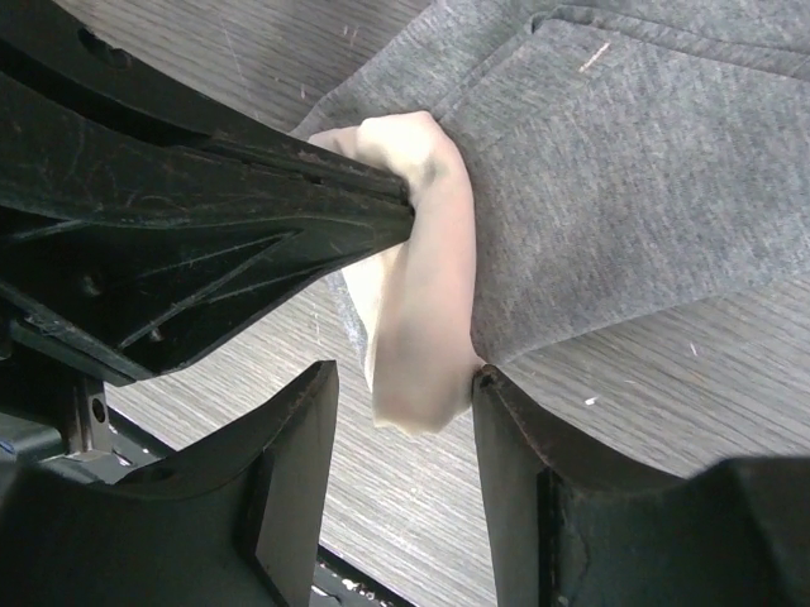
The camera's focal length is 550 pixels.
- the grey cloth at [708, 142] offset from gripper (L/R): Right by 6.8 centimeters
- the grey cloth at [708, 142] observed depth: 11.8 centimeters
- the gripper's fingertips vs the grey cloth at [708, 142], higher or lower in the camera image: Lower
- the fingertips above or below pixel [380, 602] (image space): Above
